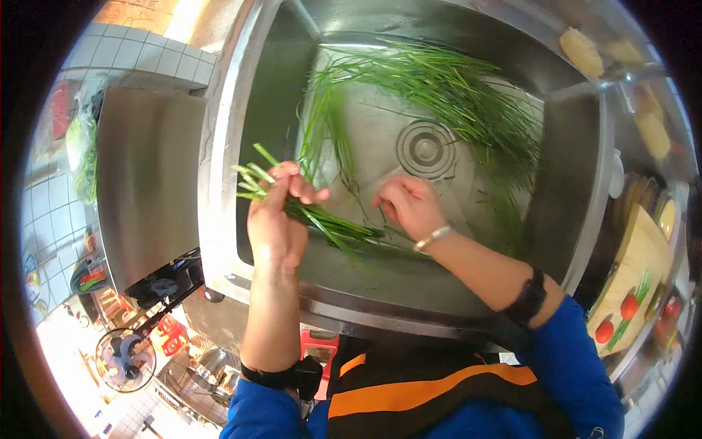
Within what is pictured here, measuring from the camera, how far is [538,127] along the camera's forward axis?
0.993 feet

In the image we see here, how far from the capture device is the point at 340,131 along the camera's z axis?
364 millimetres

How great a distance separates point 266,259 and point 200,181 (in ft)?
0.596

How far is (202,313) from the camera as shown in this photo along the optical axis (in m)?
1.447

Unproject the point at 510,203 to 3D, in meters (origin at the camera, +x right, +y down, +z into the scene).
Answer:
(0.276, -0.052, 0.354)

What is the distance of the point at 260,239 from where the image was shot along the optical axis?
201 mm

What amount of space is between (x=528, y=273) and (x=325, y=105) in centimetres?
40.3

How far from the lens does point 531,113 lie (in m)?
0.296

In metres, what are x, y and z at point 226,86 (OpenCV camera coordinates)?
(-0.186, -0.196, 0.215)

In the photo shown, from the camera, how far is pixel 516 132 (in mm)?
313

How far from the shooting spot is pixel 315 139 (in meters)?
0.369

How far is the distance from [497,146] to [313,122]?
33.4 cm

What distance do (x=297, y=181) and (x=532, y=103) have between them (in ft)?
1.497

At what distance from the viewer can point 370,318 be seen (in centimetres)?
28.9

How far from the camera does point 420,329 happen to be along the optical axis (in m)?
0.290

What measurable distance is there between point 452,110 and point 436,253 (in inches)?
9.89

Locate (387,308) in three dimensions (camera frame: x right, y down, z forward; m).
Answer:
(0.033, 0.104, 0.286)
